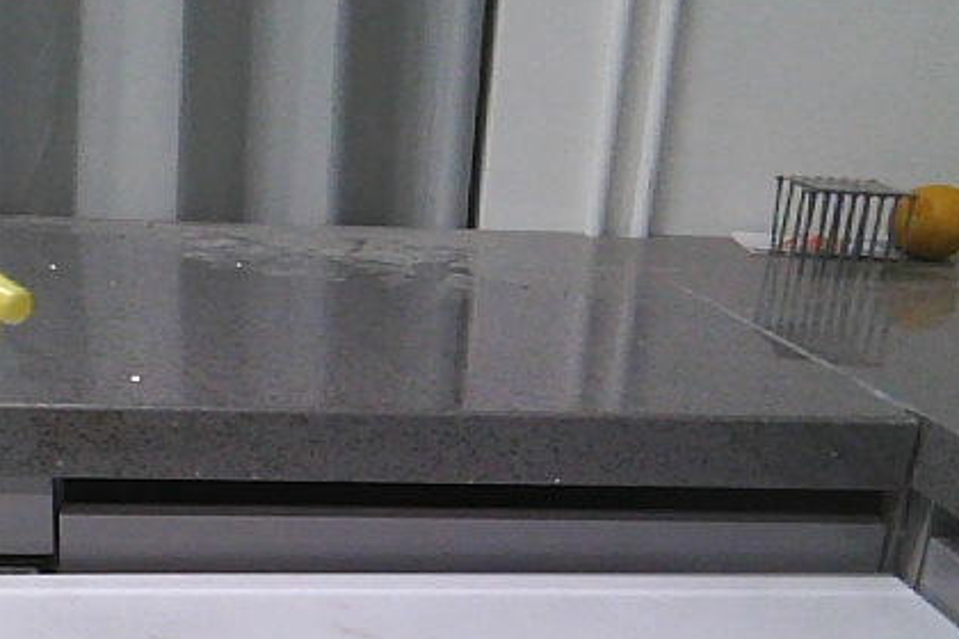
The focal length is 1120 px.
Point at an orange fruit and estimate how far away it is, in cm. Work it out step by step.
Location: (932, 224)
Opposite edges: (932, 185), (932, 259)
Size in pixels = 259 - 185 = 74 px
Real size ≈ 6.6 cm
Depth = focal length · real size / size in pixels = 1120 · 6.6 / 74 = 99.9 cm
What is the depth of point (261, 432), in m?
0.573
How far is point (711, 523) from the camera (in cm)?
61.8
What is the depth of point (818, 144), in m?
1.164
